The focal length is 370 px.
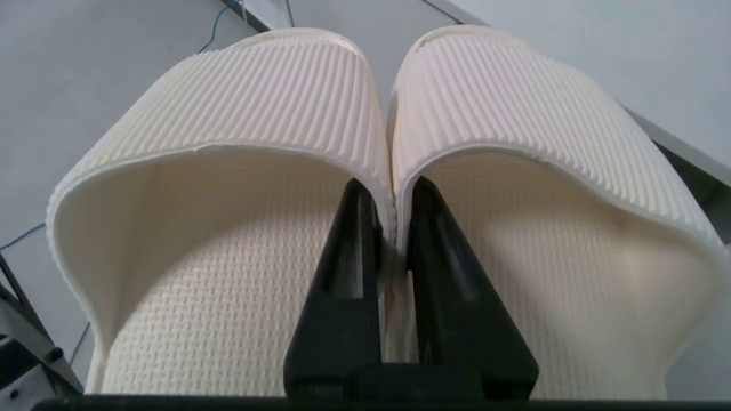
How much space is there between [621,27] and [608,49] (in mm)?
31

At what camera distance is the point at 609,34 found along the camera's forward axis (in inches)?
21.42

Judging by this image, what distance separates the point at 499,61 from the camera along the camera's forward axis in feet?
0.58

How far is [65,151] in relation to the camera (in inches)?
54.25

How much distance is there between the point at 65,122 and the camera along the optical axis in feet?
4.69

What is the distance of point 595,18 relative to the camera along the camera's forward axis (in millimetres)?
550

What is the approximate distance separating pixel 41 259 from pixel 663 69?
1.62 m

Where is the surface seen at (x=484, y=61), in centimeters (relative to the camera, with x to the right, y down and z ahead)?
(5.6, -6.5, 17.2)

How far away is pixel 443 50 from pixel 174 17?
5.721ft

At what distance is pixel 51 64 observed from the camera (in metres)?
1.55

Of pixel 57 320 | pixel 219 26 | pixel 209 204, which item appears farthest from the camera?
pixel 219 26

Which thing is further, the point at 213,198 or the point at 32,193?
the point at 32,193

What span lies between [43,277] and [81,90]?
74.6cm

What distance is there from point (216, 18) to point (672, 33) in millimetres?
1527

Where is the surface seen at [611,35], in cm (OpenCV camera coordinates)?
(36.0, -23.9, 54.2)

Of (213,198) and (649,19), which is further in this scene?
(649,19)

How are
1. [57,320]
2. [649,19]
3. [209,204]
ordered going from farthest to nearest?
1. [57,320]
2. [649,19]
3. [209,204]

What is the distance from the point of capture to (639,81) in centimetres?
54.4

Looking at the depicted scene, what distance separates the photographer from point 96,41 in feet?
5.14

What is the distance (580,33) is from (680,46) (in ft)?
0.40

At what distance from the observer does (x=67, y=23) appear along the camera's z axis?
5.355ft

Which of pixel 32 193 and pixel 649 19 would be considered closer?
pixel 649 19

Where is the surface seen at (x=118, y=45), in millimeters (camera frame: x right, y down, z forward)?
(-999, -641, 1541)
